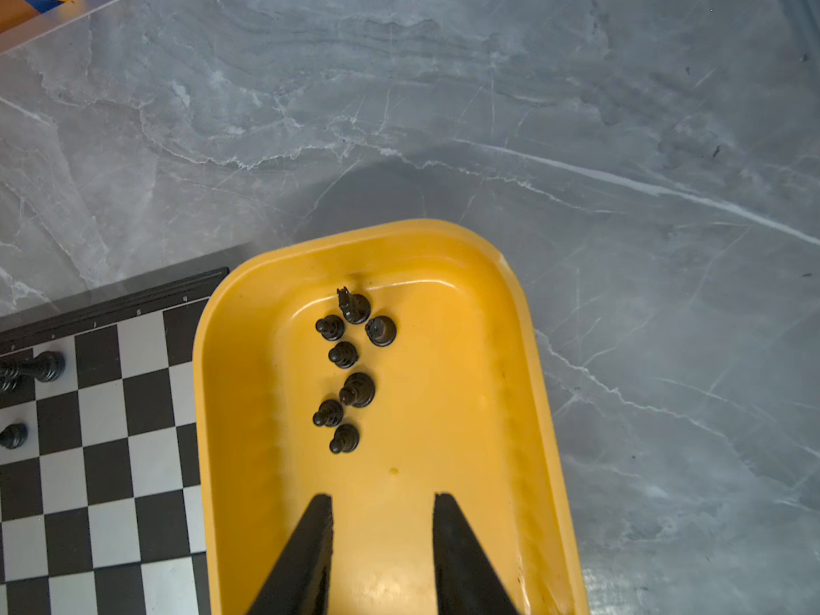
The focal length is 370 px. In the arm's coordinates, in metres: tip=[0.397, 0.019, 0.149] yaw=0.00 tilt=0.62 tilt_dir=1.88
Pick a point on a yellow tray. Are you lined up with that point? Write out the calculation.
Yellow tray: at (454, 426)
Spot straight below the gripper: (423, 417)
Gap right in the picture ≈ 0.018 m
Gap up in the picture ≈ -0.005 m
Picture right, in the arm's axes = (cos(yaw), sin(yaw)) = (cos(0.00), sin(0.00)) = (1.000, 0.000)
Picture up, in the arm's axes = (-sin(yaw), cos(yaw)) = (0.000, 1.000)
Move = gap right × picture right + gap up × picture up = 0.018 × (1.000, 0.000) + (-0.005) × (0.000, 1.000) = (0.018, -0.005) m
New position = tip + move = (0.397, 0.019) + (0.018, -0.005) = (0.415, 0.014) m
Distance to move = √(0.018² + (-0.005)²) = 0.019 m
Lined up (within 0.02 m)? 0.019 < 0.02, so yes
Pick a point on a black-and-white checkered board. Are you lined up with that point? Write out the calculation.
Black-and-white checkered board: at (46, 542)
Spot straight below the gripper: (423, 417)
Gap right in the picture ≈ -0.248 m
Gap up in the picture ≈ -0.082 m
Picture right, in the arm's axes = (cos(yaw), sin(yaw)) = (cos(0.00), sin(0.00)) = (1.000, 0.000)
Picture up, in the arm's axes = (-sin(yaw), cos(yaw)) = (0.000, 1.000)
Move = gap right × picture right + gap up × picture up = -0.248 × (1.000, 0.000) + (-0.082) × (0.000, 1.000) = (-0.248, -0.082) m
New position = tip + move = (0.397, 0.019) + (-0.248, -0.082) = (0.149, -0.063) m
Distance to move = √((-0.248)² + (-0.082)²) = 0.261 m
Lined up (within 0.02 m)? 0.261 ≥ 0.02, so no
